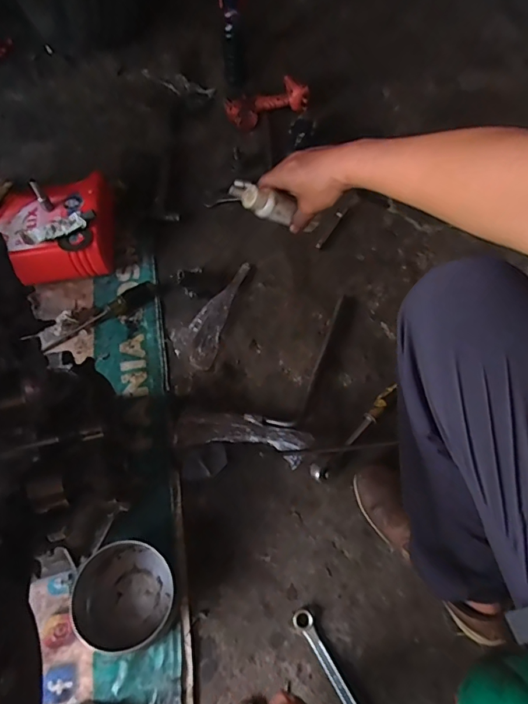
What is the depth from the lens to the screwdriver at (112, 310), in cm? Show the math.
Edge pixels: (45, 352), (155, 284)
Physical size parallel to the image plane ≈ 26.1 cm
Size in pixels = √((155 - 45)² + (352 - 284)²) = 129 px
Focal length ≈ 460 px
Distance = focal length · physical size / size in pixels = 460 · 26.1 / 129 = 93.1 cm
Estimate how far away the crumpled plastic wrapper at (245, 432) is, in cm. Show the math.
Edge pixels: (176, 423), (309, 447)
Physical size parallel to the image plane ≈ 24.0 cm
Size in pixels = √((309 - 176)² + (447 - 423)²) = 135 px
Distance = focal length · physical size / size in pixels = 460 · 24.0 / 135 = 81.8 cm
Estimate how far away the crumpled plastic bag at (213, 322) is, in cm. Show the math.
Edge pixels: (245, 263), (202, 371)
Physical size parallel to the image plane ≈ 23.8 cm
Size in pixels = √((245 - 202)² + (371 - 263)²) = 116 px
Distance = focal length · physical size / size in pixels = 460 · 23.8 / 116 = 94.4 cm
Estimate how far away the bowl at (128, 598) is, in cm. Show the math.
Edge pixels: (121, 540), (121, 655)
Physical size parallel to the image plane ≈ 17.3 cm
Size in pixels = 655 - 540 = 115 px
Distance = focal length · physical size / size in pixels = 460 · 17.3 / 115 = 69.2 cm
